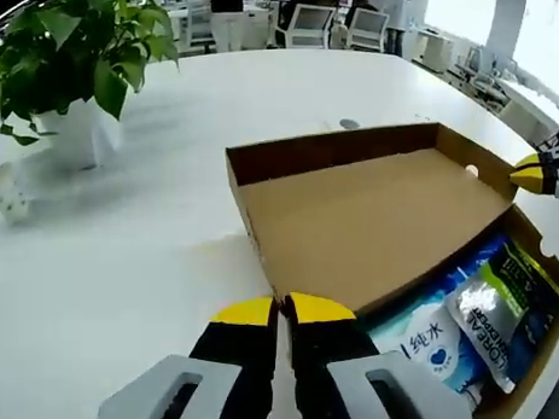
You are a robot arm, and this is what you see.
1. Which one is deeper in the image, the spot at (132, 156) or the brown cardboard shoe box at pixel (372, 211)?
the spot at (132, 156)
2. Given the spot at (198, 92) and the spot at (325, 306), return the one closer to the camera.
the spot at (325, 306)
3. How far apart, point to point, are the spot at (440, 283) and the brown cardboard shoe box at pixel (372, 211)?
around 9.5 centimetres
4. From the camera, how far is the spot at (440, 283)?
around 19.2 centimetres
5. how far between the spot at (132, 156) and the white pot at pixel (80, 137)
around 9.9 centimetres
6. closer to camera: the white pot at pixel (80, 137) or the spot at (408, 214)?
the spot at (408, 214)
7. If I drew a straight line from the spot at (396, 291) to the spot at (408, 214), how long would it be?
around 8.0 centimetres
